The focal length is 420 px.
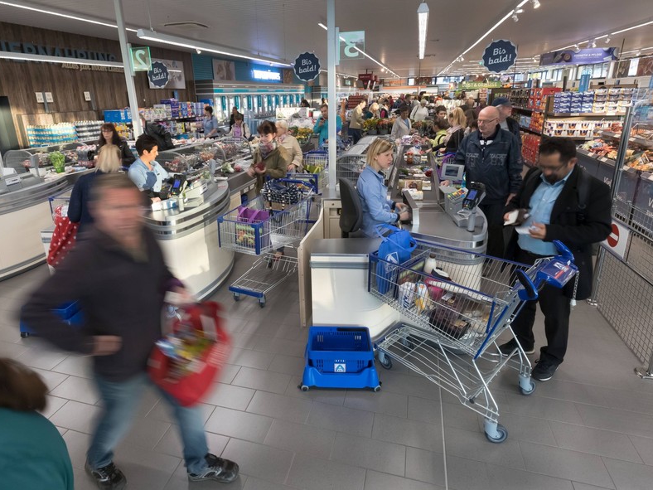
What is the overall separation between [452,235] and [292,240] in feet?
6.36

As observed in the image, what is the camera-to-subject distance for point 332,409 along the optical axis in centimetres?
318

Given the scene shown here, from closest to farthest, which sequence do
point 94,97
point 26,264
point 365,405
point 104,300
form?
1. point 104,300
2. point 365,405
3. point 26,264
4. point 94,97

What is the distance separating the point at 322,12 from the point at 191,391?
415 inches

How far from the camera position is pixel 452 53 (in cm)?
2213

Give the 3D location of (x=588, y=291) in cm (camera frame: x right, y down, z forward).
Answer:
(201, 36, 325)

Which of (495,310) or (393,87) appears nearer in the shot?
(495,310)

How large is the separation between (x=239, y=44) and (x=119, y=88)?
16.6 ft

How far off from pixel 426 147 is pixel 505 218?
587 centimetres

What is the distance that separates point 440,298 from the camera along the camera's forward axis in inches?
113

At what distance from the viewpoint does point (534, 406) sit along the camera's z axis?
321 cm

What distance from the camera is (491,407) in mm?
3158

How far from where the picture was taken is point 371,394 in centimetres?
335

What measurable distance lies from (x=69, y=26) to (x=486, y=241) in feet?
40.5

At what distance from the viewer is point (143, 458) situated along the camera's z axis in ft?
8.92

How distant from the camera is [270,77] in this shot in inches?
973

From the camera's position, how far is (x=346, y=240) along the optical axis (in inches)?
148

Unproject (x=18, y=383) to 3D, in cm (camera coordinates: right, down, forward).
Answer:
(-85, 38, 112)

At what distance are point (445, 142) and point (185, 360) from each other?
7.10 metres

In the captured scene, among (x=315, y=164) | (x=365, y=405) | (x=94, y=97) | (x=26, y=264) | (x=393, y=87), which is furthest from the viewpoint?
(x=393, y=87)

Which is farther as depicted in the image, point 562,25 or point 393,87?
point 393,87

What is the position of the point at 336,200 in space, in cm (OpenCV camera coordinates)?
(13, -55, 516)

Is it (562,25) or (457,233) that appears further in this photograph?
(562,25)
